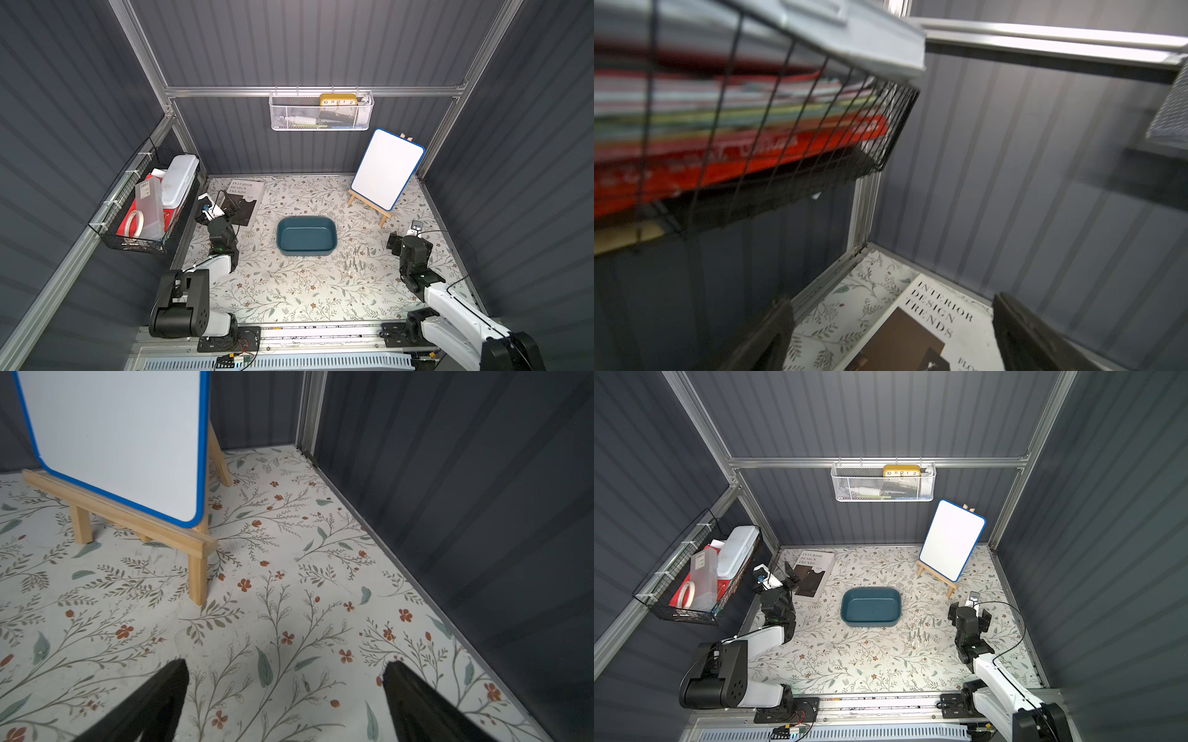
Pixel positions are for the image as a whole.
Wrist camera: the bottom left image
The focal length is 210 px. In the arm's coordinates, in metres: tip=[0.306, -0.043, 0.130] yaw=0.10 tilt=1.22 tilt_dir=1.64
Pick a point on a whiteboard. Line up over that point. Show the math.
Whiteboard: at (112, 435)
Spot straight below the gripper: (277, 715)
Offset right in the image ≈ -0.160 m
Offset up in the image ≈ 0.169 m
Image right, in the arm's axes = (cos(yaw), sin(yaw)) = (cos(0.10), sin(0.10)) = (0.995, 0.100)
Image up, in the arm's axes = (-sin(yaw), cos(yaw)) = (-0.100, 0.995)
Move = offset right × image right + offset up × image up = -0.160 × (0.995, 0.100) + 0.169 × (-0.100, 0.995) = (-0.176, 0.152) m
Goal = tip + move = (0.306, -0.043) + (-0.176, 0.152) = (0.130, 0.109) m
Distance to move = √((-0.176)² + 0.152²) = 0.233 m
Lined up to begin with (within 0.02 m)? 0.233 ≥ 0.02, so no
